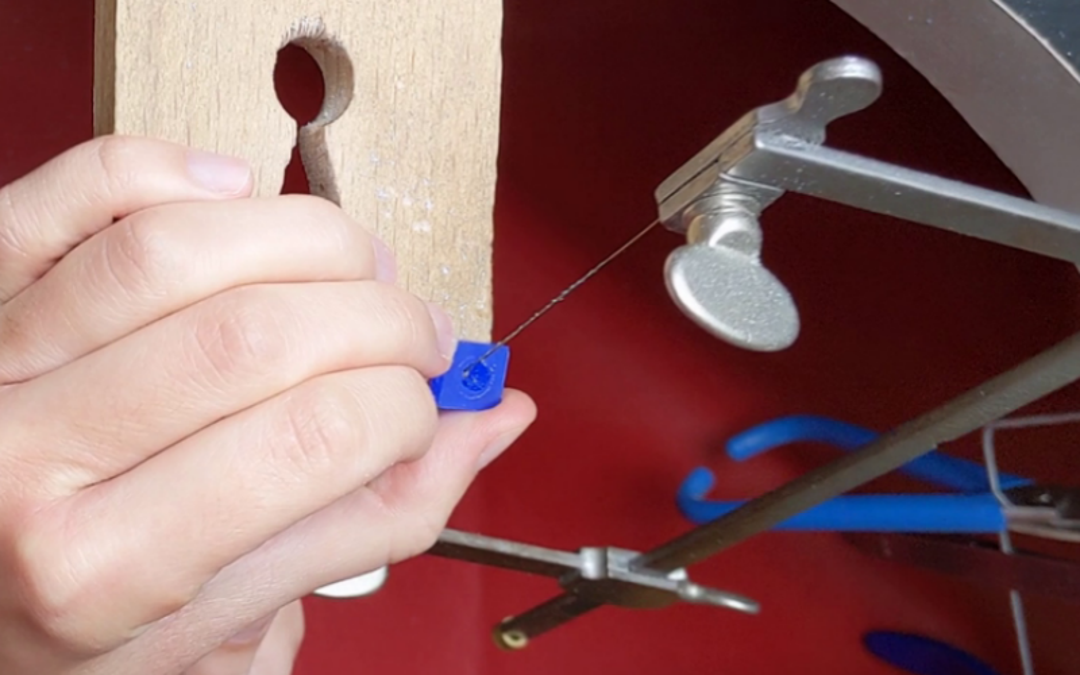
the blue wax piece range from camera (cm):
27.5
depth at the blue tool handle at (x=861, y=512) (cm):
42.6
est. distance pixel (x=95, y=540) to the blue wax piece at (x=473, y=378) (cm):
7.4
